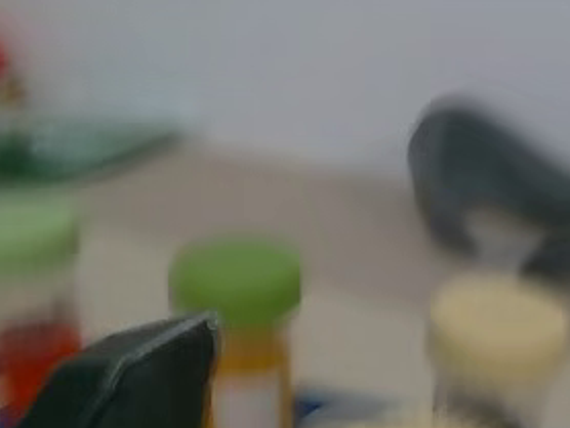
Distance from the surface at (480, 175) to the surface at (72, 230)? No need to be exact. Tell me briefly.
Around 37 centimeters.
Quick sanity check: the surface at (158, 365) more than 20 centimeters out from the camera?
no
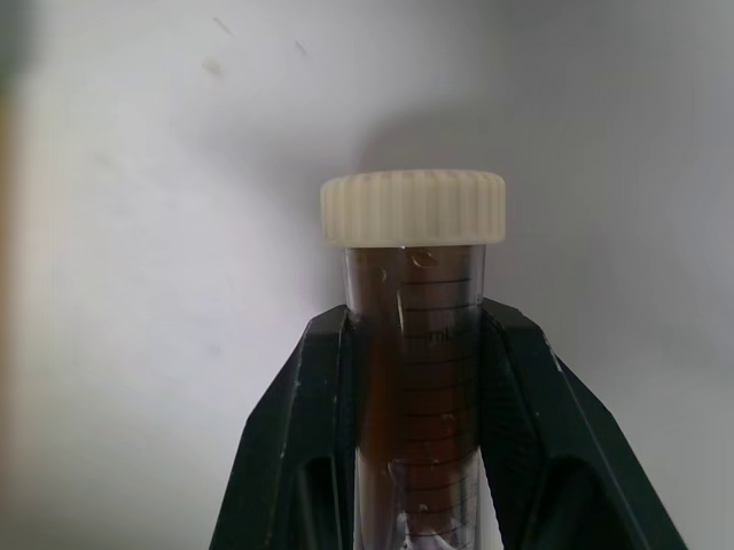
Distance from the surface at (399, 240) to the surface at (335, 28)? No need to be exact. Tell me briefly.
Around 6 centimeters.
Quick sanity check: the surface at (178, 323) more than 15 centimeters out from the camera?
no
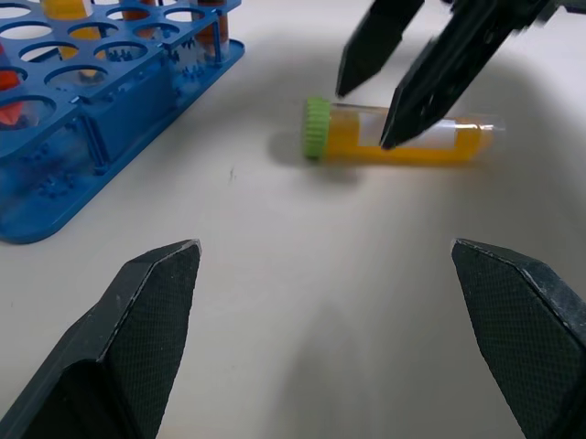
Distance from the surface at (392, 230) to the surface at (569, 319)? No need to be exact. Tell me briefly.
Around 12 centimeters.
Quick sanity check: the surface at (392, 230) more than 10 centimeters out from the camera?
yes
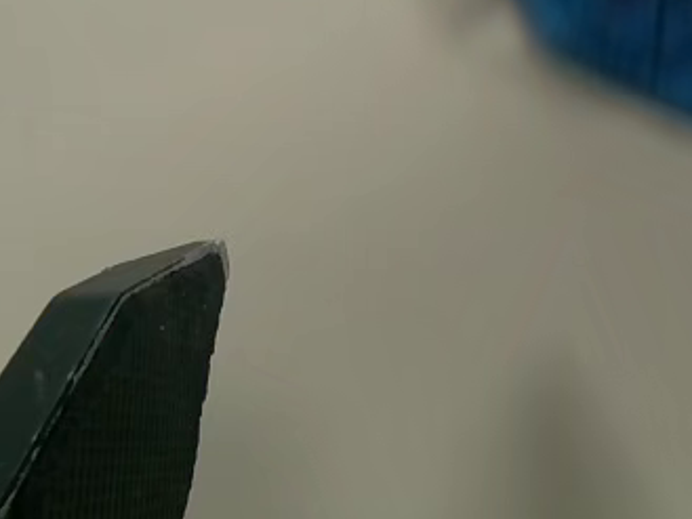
Distance from the surface at (629, 433) to the surface at (49, 436)? No need to be exact. Tell me briefly.
Around 11 centimeters.
Quick sanity check: the surface at (87, 480) more than 13 centimeters out from the camera?
no
